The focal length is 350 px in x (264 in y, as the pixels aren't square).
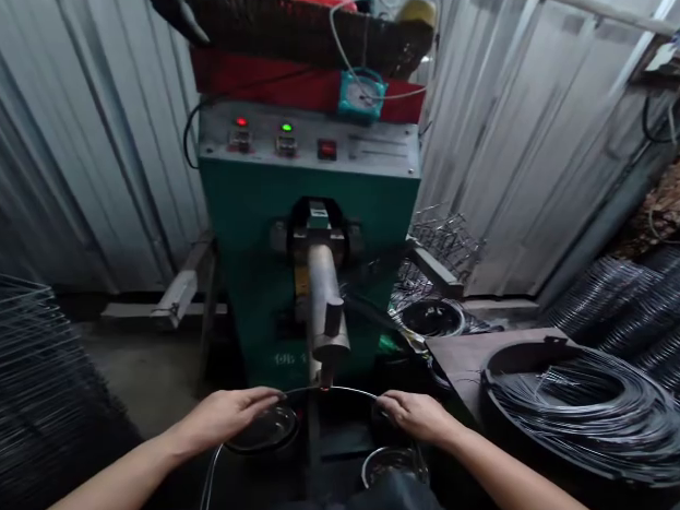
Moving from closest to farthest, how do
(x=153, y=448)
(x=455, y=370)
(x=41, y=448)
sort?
(x=153, y=448) < (x=41, y=448) < (x=455, y=370)

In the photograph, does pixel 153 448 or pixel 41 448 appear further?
pixel 41 448

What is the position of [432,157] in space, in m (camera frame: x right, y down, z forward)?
(0.322, -0.417, 1.262)

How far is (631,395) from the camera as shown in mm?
504

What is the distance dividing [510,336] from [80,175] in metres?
1.394

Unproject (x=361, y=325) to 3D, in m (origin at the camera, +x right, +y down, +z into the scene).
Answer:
(0.058, 0.242, 0.871)

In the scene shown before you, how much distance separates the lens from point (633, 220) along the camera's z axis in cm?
175.8

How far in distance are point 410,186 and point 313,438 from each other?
0.888 m

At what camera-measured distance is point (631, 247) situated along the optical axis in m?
1.750

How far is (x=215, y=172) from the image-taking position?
0.631m

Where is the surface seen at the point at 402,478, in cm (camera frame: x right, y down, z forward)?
(9.1, 44.7, 43.4)

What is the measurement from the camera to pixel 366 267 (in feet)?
2.394

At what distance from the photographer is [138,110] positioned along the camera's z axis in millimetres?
1142

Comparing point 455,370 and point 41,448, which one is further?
point 455,370

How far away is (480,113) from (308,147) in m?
0.810

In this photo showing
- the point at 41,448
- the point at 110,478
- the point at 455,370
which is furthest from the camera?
the point at 455,370

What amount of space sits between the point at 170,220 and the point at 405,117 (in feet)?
3.216

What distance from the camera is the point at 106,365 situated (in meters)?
1.387

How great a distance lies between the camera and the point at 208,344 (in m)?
1.036

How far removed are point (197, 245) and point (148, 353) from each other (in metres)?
0.972

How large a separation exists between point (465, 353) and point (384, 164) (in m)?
0.590

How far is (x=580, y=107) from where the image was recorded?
1.214 meters

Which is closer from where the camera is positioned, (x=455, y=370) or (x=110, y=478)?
(x=110, y=478)
